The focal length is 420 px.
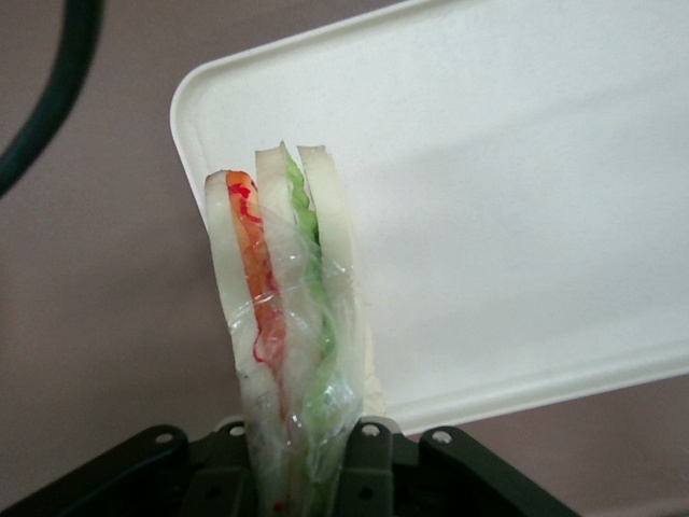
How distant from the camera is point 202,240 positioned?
275 millimetres

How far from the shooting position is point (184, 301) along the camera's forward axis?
0.939ft

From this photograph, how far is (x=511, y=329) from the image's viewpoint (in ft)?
0.940

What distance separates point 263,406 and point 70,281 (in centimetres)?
23.0

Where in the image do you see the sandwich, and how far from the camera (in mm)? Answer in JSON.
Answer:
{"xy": [285, 324], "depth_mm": 134}

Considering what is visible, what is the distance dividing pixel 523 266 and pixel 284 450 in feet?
0.693

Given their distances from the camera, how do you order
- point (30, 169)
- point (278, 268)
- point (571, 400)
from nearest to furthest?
point (278, 268), point (30, 169), point (571, 400)

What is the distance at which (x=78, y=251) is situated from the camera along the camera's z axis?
27.8 centimetres

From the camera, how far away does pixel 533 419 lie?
307 millimetres

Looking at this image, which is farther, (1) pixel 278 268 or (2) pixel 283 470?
(1) pixel 278 268

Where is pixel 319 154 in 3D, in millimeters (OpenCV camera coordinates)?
(-11, -42, 161)

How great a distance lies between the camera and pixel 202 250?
276mm

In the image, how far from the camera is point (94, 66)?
24.6 cm

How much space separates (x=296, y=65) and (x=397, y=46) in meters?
0.059

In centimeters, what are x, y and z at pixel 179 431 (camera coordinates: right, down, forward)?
(-4.7, 4.7, 11.7)

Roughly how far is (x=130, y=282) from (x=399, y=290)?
18.3cm

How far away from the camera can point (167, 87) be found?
249mm

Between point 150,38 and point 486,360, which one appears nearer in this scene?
point 150,38
